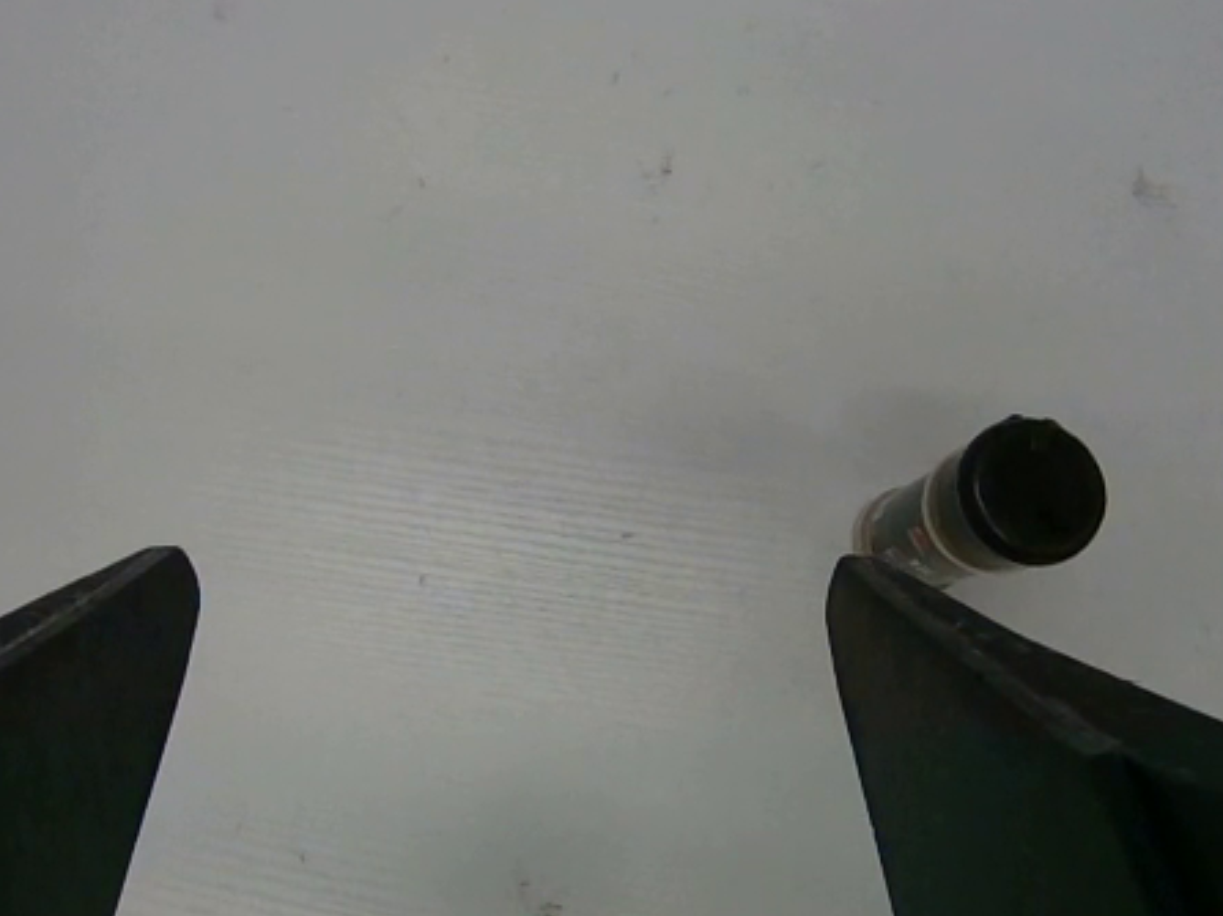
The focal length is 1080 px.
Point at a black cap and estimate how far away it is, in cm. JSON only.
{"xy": [1029, 475], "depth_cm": 28.7}
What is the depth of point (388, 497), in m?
0.387
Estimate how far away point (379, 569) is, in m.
0.381
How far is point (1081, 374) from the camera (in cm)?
40.3
